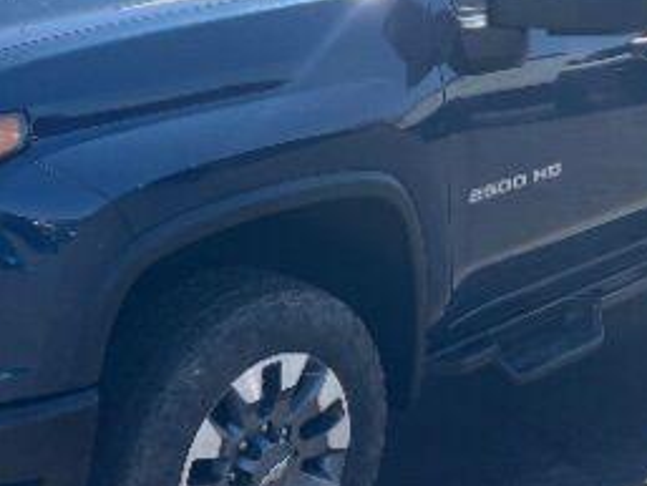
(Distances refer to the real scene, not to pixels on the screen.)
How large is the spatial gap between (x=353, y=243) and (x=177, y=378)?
0.72 metres

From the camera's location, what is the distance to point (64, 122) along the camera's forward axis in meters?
2.66

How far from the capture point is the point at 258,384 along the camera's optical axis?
3.07 meters

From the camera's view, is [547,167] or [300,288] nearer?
[300,288]

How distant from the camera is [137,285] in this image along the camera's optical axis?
2984 millimetres

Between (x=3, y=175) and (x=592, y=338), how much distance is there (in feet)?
6.89

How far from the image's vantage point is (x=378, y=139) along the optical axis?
320 cm

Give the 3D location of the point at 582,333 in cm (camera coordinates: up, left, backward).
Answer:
(-27, -77, -410)

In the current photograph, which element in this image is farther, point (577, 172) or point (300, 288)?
point (577, 172)

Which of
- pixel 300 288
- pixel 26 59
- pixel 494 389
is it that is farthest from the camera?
pixel 494 389

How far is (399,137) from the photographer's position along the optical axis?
128 inches

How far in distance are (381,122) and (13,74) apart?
93 cm

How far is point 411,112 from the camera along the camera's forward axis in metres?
3.28

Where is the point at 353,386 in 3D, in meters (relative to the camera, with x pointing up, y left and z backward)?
(-0.34, -0.07, -3.31)

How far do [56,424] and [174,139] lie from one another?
24.2 inches

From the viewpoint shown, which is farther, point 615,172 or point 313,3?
point 615,172

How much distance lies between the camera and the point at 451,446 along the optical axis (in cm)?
442

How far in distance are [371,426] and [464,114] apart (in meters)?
0.81

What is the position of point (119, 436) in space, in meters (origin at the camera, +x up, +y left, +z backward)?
(-0.40, 0.42, -2.84)

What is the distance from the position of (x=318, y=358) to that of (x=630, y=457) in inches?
62.5

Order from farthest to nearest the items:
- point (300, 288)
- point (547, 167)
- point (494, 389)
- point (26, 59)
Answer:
point (494, 389) → point (547, 167) → point (300, 288) → point (26, 59)

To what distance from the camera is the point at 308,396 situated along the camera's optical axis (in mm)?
3212

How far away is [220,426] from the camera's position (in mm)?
3044
